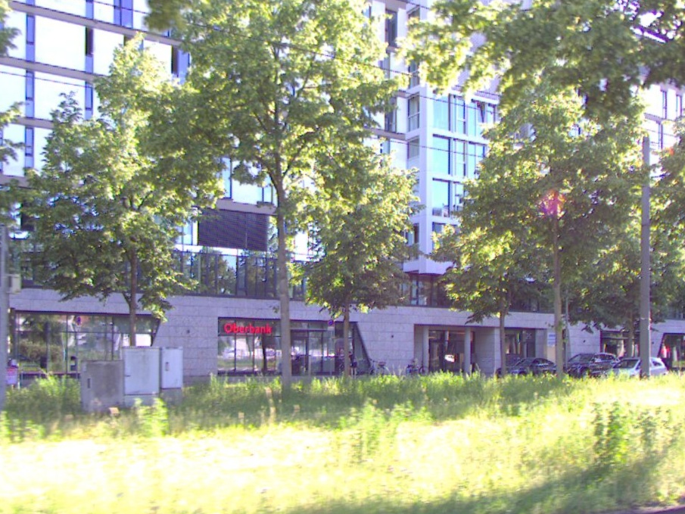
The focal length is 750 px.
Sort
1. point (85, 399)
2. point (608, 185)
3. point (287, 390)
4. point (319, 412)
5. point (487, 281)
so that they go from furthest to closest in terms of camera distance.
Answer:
point (487, 281), point (608, 185), point (287, 390), point (85, 399), point (319, 412)

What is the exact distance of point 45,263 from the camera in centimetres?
2702

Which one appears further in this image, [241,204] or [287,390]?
[241,204]

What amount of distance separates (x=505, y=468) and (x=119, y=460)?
11.1 feet

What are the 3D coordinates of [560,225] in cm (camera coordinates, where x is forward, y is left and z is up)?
(2501, -703, 92)

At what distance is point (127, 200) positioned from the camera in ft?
91.1

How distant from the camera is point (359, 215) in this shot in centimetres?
3145

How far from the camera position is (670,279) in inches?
2065

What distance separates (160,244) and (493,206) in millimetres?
12892

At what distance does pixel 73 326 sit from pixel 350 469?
37.2m

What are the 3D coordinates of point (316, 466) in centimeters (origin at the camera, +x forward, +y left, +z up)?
(664, 24, -183)

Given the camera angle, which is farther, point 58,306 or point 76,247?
point 58,306

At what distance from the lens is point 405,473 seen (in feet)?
20.5

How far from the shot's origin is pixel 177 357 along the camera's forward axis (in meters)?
16.0

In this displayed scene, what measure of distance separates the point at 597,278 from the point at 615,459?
126 feet

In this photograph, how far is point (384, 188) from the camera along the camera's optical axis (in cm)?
3079

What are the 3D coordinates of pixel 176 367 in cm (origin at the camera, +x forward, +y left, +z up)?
(1595, 363, -231)

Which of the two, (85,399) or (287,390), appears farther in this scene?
(287,390)

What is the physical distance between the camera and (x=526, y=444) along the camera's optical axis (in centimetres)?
753

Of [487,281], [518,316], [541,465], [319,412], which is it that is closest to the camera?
[541,465]

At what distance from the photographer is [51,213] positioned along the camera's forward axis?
88.2ft

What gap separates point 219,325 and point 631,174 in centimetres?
2727

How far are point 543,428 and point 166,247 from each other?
917 inches
